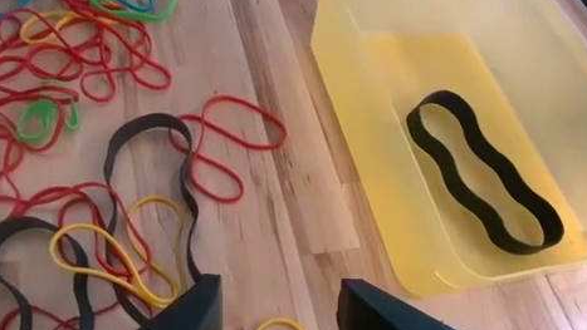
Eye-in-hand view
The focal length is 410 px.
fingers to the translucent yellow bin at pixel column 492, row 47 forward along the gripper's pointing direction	30.7 cm.
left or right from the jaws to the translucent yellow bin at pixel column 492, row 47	Right.
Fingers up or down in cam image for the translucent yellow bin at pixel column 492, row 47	Up.
